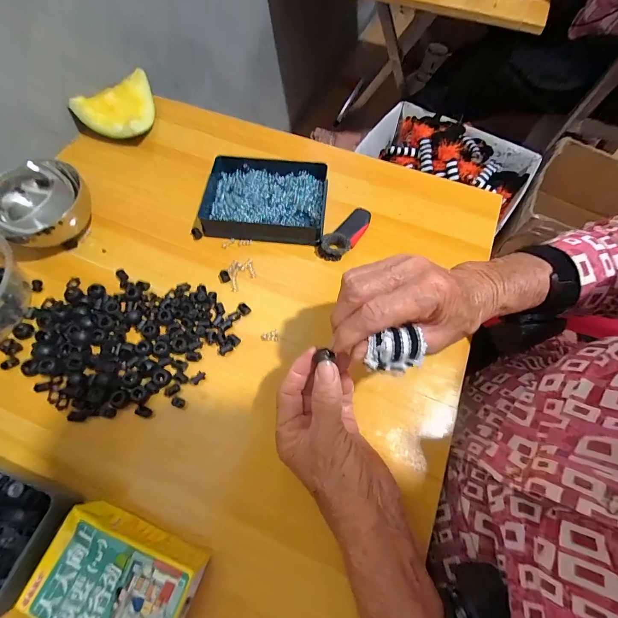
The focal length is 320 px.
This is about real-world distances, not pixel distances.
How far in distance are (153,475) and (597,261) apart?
0.423 metres

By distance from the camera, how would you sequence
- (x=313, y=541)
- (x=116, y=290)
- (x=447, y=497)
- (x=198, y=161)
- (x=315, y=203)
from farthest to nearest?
(x=198, y=161), (x=315, y=203), (x=116, y=290), (x=447, y=497), (x=313, y=541)

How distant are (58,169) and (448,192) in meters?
0.482

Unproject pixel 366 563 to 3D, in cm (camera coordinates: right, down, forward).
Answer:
(3.7, 16.1, 20.3)

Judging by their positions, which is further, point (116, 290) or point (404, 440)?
point (116, 290)

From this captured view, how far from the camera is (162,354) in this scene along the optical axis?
329 mm

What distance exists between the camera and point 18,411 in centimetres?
31.1

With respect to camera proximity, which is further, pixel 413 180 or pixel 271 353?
pixel 413 180

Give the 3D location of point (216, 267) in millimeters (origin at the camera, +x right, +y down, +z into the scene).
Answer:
(-109, -49, 379)

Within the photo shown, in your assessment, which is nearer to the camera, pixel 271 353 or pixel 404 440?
pixel 404 440

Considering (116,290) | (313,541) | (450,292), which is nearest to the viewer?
(450,292)

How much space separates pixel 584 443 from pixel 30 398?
0.460 meters

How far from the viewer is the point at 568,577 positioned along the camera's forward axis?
0.179 m

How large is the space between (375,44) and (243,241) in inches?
69.09

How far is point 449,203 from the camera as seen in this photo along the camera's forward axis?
1.398 ft

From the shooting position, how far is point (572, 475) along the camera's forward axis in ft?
0.630

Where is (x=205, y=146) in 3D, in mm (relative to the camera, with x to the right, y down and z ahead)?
(-149, -235, 466)

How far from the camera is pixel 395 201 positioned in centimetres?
42.5

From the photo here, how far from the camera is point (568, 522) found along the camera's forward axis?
0.619 ft

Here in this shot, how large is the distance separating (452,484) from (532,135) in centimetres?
96.5

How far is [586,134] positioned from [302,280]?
92.6 cm

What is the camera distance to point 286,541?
0.266 m

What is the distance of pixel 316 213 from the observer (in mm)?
402
